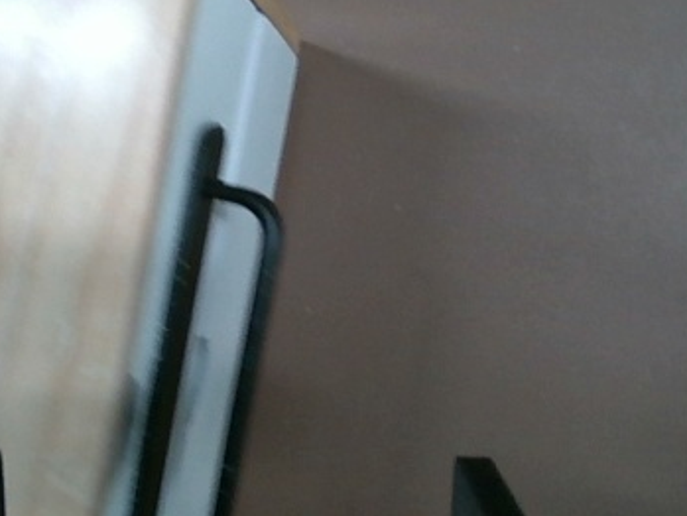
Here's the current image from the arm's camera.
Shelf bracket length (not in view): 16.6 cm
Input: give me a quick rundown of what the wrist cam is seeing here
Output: A white panel with a black bar-style handle is on the left, next to a light wood-grain surface with a bright glare at the top. The rest of the view is mostly a plain brown surface, with a dark tip poking in at the bottom edge. The image is a bit blurry.
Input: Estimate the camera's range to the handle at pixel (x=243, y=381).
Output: Seen from the camera, the handle at pixel (x=243, y=381) lies at a depth of 27.6 cm.
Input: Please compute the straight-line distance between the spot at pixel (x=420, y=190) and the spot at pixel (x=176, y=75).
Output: The spot at pixel (x=420, y=190) and the spot at pixel (x=176, y=75) sit about 22.6 cm from each other.
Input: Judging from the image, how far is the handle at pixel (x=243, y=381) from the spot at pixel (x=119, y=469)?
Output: In the real scene, the handle at pixel (x=243, y=381) and the spot at pixel (x=119, y=469) are separated by 5.6 cm, point to point.
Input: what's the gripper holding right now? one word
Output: Nothing
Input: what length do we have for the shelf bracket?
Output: 16.6 cm
